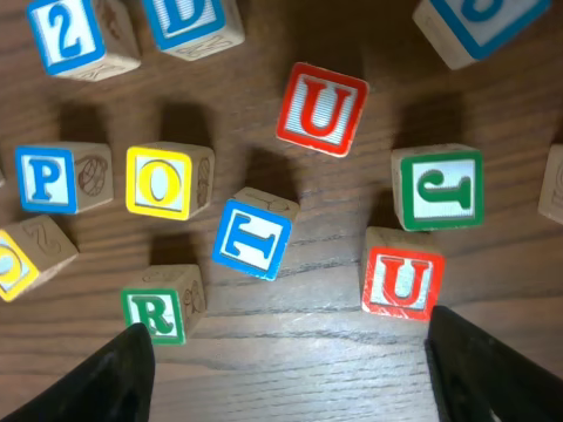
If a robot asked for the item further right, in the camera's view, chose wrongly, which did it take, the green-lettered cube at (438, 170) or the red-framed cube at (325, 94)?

the red-framed cube

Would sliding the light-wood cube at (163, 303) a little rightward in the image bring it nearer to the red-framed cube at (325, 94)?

yes

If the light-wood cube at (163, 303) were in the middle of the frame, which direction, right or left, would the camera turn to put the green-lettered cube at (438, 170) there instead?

right

